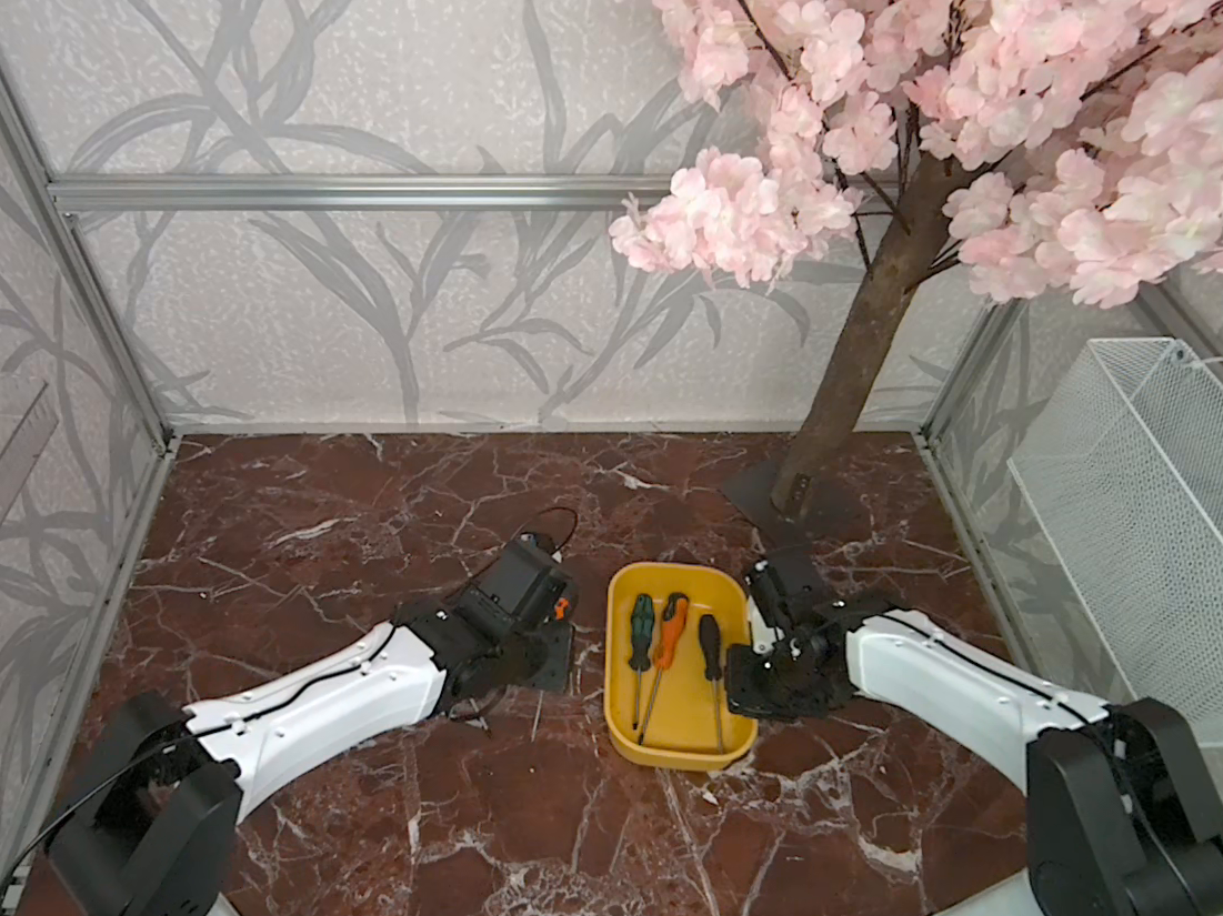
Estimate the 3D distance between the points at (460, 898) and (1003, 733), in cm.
53.5
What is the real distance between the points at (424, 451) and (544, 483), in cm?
18.7
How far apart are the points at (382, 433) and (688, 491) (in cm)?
45.6
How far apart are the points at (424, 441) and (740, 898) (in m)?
0.728
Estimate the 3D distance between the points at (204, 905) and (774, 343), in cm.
99.1
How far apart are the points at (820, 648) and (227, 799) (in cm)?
46.4
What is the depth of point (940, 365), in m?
1.186
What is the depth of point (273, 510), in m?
1.141
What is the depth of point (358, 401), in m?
1.238
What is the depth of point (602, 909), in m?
0.811
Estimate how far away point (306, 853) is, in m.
0.848
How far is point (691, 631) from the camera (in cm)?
100.8
